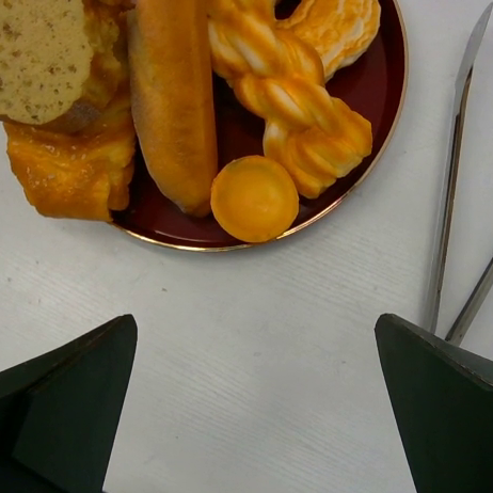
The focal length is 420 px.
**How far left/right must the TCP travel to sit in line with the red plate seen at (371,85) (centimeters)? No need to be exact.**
9 to the right

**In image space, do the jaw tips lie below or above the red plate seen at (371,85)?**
below

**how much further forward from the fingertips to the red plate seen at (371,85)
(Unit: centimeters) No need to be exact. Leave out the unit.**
24

